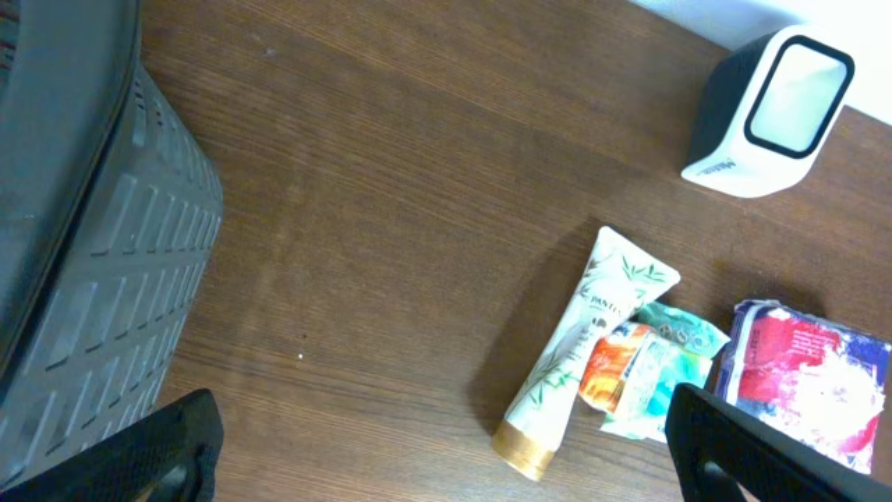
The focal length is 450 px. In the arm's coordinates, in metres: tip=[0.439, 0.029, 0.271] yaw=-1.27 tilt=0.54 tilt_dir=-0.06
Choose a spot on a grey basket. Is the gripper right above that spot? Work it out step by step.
Grey basket: pixel (98, 340)
Spot straight below the gripper: (375, 308)
Gap right in the image ≈ -0.110 m
Gap up in the image ≈ 0.004 m
Image right, in the arm's axes = (cos(yaw), sin(yaw)) = (cos(-1.27), sin(-1.27)) = (0.296, -0.955)
Image up, in the arm's axes = (-sin(yaw), cos(yaw)) = (0.955, 0.296)
Move = gap right × image right + gap up × image up = -0.110 × (0.296, -0.955) + 0.004 × (0.955, 0.296) = (-0.029, 0.106) m
Target = tip + move = (0.439, 0.029) + (-0.029, 0.106) = (0.410, 0.135) m
Length of the move = √((-0.029)² + 0.106²) = 0.110 m
Lined up (within 0.02 m)? 0.110 ≥ 0.02, so no
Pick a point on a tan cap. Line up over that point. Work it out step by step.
Tan cap: pixel (524, 453)
Spot straight below the gripper: (375, 308)
Gap right in the image ≈ 0.117 m
Gap up in the image ≈ -0.113 m
Image right, in the arm's axes = (cos(yaw), sin(yaw)) = (cos(-1.27), sin(-1.27)) = (0.296, -0.955)
Image up, in the arm's axes = (-sin(yaw), cos(yaw)) = (0.955, 0.296)
Move = gap right × image right + gap up × image up = 0.117 × (0.296, -0.955) + (-0.113) × (0.955, 0.296) = (-0.073, -0.145) m
Target = tip + move = (0.439, 0.029) + (-0.073, -0.145) = (0.366, -0.116) m
Length of the move = √((-0.073)² + (-0.145)²) = 0.162 m
Lined up to begin with (within 0.02 m)? 0.162 ≥ 0.02, so no
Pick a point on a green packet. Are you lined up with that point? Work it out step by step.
Green packet: pixel (679, 326)
Spot straight below the gripper: (375, 308)
Gap right in the image ≈ 0.259 m
Gap up in the image ≈ -0.015 m
Image right, in the arm's axes = (cos(yaw), sin(yaw)) = (cos(-1.27), sin(-1.27)) = (0.296, -0.955)
Image up, in the arm's axes = (-sin(yaw), cos(yaw)) = (0.955, 0.296)
Move = gap right × image right + gap up × image up = 0.259 × (0.296, -0.955) + (-0.015) × (0.955, 0.296) = (0.062, -0.252) m
Target = tip + move = (0.439, 0.029) + (0.062, -0.252) = (0.501, -0.223) m
Length of the move = √(0.062² + (-0.252)²) = 0.260 m
Lined up (within 0.02 m)? 0.260 ≥ 0.02, so no
